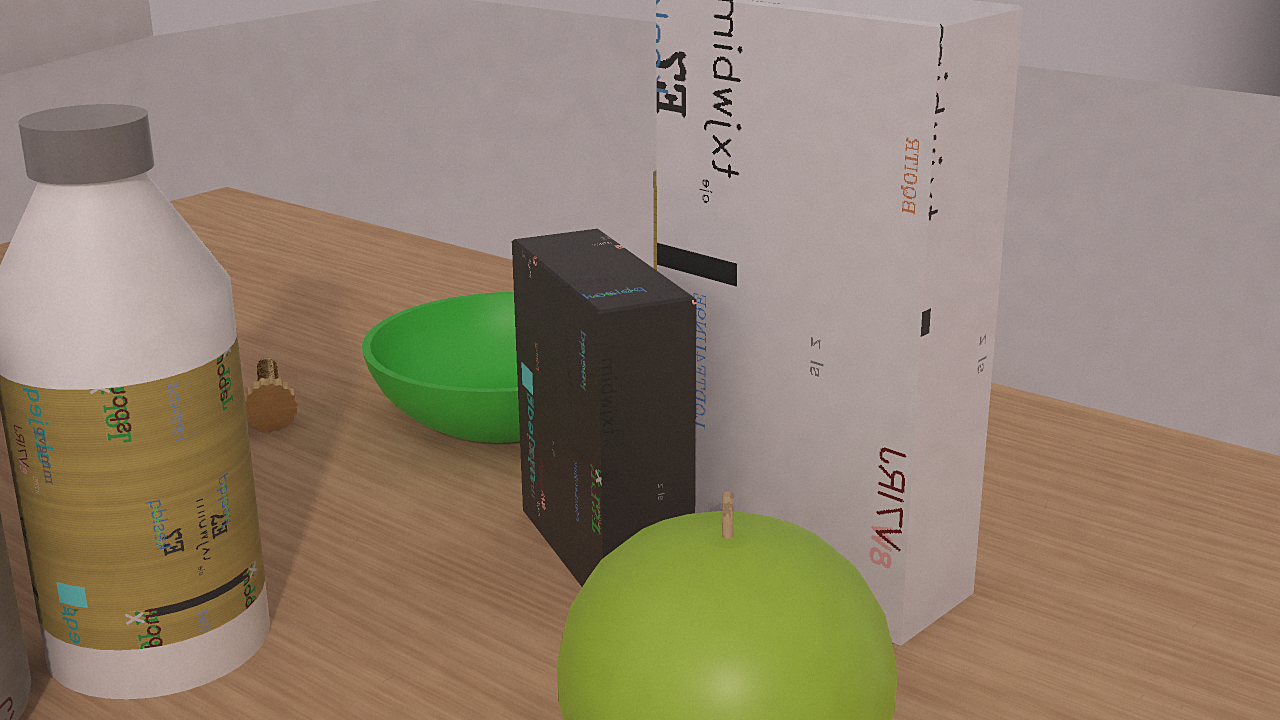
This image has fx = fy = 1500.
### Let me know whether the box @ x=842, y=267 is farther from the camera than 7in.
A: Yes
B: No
A

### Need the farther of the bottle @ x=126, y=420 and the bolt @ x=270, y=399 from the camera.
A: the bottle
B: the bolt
B

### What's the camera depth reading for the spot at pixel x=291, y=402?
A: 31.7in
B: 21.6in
B

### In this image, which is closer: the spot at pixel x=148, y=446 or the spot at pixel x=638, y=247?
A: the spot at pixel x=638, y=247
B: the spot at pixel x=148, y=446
B

